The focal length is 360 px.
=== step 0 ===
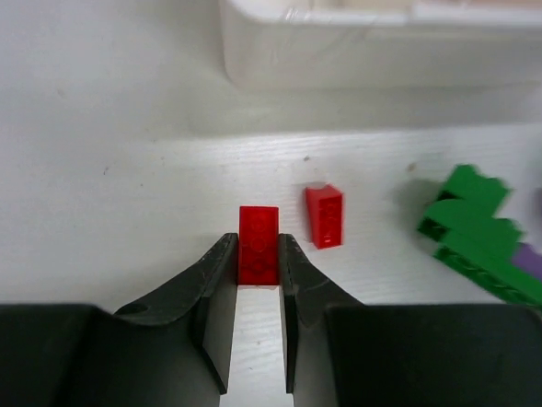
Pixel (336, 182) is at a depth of 9.1 in.
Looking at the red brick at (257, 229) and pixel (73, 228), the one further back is pixel (73, 228).
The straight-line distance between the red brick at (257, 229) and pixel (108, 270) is 4.0 in.
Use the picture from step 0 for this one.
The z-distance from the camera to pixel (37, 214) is 7.4 in.
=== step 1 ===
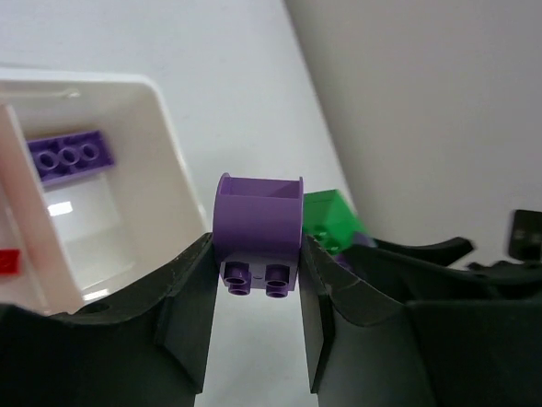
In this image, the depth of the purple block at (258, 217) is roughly 5.3 in.
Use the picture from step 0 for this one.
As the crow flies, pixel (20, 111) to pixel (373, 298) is 9.1 in.
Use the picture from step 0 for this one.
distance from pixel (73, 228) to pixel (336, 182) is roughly 6.1 in
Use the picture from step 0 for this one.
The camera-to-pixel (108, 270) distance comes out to 7.6 in.
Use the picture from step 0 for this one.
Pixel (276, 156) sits 8.7 in from the camera.
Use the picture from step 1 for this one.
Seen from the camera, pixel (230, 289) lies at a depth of 6.0 in.
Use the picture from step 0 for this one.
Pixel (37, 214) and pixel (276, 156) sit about 5.3 in from each other.
